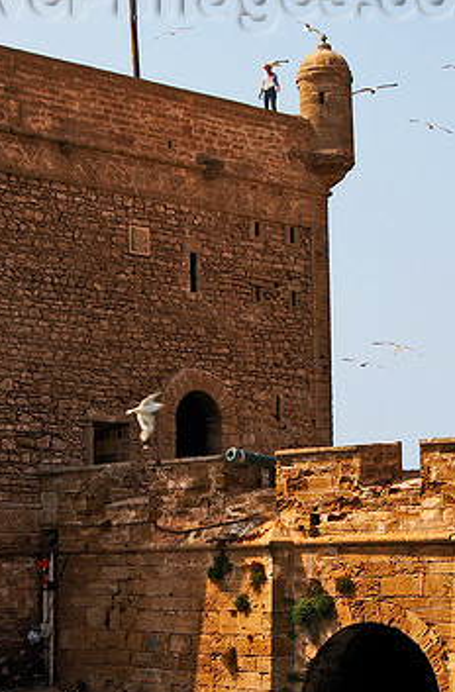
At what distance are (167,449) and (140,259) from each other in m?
3.10

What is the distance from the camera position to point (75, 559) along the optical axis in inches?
922

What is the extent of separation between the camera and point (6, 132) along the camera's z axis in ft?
80.1

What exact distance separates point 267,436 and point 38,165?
6459 mm

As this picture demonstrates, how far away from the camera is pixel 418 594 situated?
1900cm

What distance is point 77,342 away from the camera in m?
25.2

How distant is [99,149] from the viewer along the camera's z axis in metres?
25.7

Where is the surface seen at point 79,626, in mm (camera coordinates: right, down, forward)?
(-2138, 4039, 23227)

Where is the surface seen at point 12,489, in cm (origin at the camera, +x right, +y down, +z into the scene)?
(-317, 211, 2388)

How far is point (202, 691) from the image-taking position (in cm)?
2119

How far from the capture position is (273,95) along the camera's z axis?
1172 inches

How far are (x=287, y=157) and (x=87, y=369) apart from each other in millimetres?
6008

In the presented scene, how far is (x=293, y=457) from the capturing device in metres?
20.6

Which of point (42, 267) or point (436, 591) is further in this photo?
point (42, 267)

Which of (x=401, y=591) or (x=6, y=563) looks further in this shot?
(x=6, y=563)

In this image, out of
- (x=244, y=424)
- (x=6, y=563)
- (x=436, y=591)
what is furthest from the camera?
(x=244, y=424)

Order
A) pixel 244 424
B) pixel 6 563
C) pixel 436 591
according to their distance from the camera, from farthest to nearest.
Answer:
pixel 244 424, pixel 6 563, pixel 436 591

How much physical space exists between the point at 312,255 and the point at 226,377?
123 inches

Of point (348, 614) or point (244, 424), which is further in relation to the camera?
point (244, 424)

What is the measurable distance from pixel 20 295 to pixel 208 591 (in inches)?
228

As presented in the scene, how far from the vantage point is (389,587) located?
19343 mm

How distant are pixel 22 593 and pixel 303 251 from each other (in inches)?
349

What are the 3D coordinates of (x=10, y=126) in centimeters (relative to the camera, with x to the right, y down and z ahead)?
(-322, -325, 2444)
